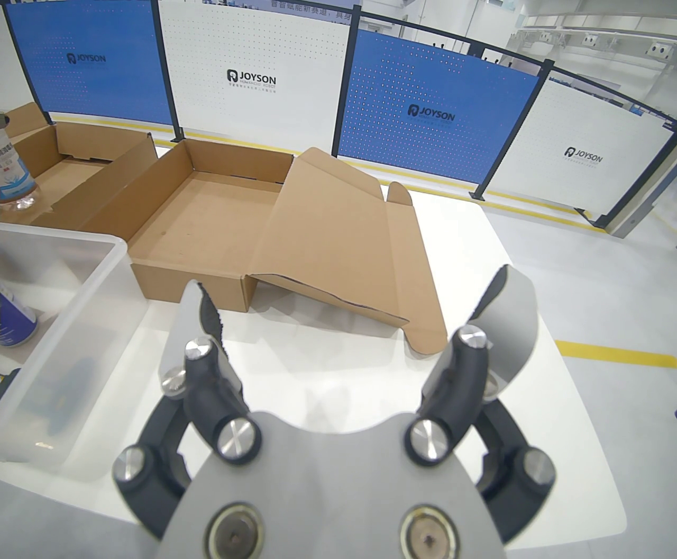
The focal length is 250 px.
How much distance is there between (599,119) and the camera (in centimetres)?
185.6

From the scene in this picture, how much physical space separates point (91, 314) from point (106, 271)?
38 millimetres

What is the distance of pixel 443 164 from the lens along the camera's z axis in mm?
2356

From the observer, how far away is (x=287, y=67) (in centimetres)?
192.2

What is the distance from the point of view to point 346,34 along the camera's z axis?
174.4cm

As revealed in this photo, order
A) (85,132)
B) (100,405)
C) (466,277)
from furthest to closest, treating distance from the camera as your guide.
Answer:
1. (85,132)
2. (466,277)
3. (100,405)

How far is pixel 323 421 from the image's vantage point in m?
0.248

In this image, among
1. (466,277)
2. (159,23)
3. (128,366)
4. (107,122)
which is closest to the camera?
(128,366)

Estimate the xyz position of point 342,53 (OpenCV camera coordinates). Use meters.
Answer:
(0.043, -1.626, 1.829)

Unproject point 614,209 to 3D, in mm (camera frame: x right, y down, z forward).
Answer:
(2765, -601, 2331)

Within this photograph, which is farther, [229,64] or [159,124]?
[159,124]

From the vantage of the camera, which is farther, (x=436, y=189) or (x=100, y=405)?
(x=436, y=189)

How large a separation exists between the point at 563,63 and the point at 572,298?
2.420m

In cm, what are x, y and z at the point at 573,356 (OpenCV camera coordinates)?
(128.1, 46.8, 130.3)

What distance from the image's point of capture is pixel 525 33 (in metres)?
2.285

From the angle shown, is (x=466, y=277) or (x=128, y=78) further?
(x=128, y=78)

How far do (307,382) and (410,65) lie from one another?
2.353 m

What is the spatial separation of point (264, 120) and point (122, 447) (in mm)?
2548

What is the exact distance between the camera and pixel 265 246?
30.4 centimetres

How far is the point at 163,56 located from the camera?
190.9cm

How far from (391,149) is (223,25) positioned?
1.621 metres

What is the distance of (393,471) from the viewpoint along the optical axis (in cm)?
5.1

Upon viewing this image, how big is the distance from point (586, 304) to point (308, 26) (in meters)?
2.744
